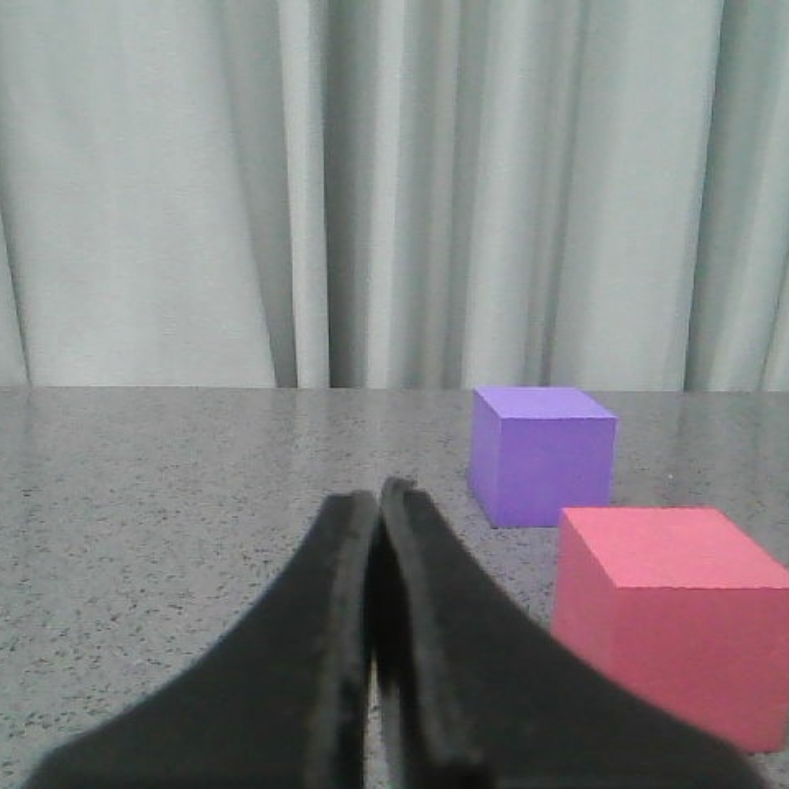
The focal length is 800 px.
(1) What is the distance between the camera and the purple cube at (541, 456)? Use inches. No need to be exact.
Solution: Around 16 in.
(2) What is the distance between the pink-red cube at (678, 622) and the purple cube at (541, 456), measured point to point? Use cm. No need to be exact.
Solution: Around 17 cm.
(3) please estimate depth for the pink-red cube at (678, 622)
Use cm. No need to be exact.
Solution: The depth is 25 cm.
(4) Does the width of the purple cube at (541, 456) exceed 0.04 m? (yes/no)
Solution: yes
